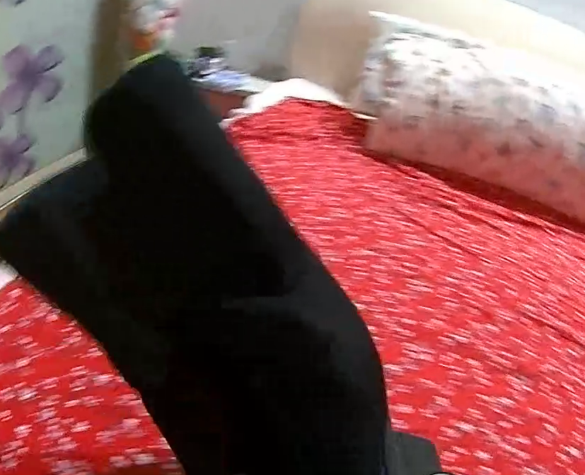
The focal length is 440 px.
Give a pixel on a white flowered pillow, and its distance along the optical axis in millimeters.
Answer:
(495,144), 942 millimeters

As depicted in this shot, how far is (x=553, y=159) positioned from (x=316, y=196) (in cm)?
60.3

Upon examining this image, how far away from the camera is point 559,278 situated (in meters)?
0.695

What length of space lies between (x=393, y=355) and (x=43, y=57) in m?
1.724

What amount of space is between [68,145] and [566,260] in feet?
6.400

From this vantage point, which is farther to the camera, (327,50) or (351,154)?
(327,50)

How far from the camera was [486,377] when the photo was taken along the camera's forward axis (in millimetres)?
444

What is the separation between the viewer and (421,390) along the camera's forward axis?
1.360ft

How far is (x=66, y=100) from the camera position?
166.5 cm

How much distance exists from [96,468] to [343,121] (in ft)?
3.793

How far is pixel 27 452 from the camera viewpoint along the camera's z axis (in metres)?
0.272

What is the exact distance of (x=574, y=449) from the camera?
13.81 inches

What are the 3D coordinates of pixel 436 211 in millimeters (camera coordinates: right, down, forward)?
(287, -56, 841)

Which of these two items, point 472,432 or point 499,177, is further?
point 499,177

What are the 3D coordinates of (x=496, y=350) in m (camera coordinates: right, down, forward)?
(0.256, 0.138, 0.490)

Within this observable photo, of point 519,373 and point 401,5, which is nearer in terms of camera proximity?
point 519,373

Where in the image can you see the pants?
(204, 272)

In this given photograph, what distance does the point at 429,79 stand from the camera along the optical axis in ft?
3.289

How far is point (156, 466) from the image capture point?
29.5 cm
